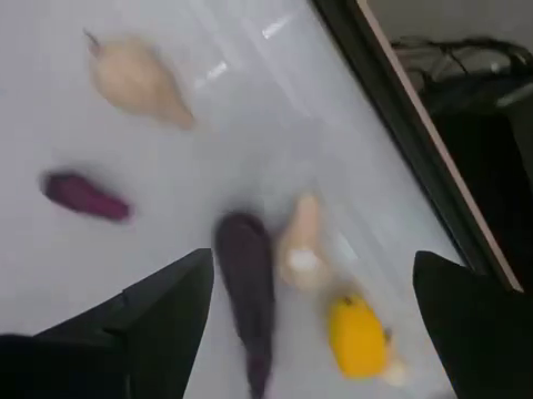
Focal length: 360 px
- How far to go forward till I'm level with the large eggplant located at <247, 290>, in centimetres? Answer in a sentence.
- Only counting the approach direction, the large eggplant located at <247, 290> is forward of the fingertip plane by 12.6 cm.
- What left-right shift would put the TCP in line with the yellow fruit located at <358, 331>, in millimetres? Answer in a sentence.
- Laterally, the yellow fruit located at <358, 331> lies away from the gripper tips by 47 mm right.
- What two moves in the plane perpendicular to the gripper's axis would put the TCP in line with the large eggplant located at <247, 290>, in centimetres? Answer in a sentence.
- To center the large eggplant located at <247, 290> on the tool axis, the gripper moves 3.7 cm left and 9.7 cm down.
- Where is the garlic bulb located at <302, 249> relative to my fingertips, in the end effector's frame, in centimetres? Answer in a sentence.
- The TCP reaches the garlic bulb located at <302, 249> after a tool-frame translation of 0.3 cm right, 6.8 cm down and 13.4 cm forward.
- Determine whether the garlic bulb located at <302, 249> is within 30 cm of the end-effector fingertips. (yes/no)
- Yes.
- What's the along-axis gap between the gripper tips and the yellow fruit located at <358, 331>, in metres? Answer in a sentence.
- In the gripper's forward direction, the gap from the tips to the yellow fruit located at <358, 331> measures 0.128 m.
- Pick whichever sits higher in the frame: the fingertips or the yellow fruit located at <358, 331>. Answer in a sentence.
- The fingertips are higher in the frame.
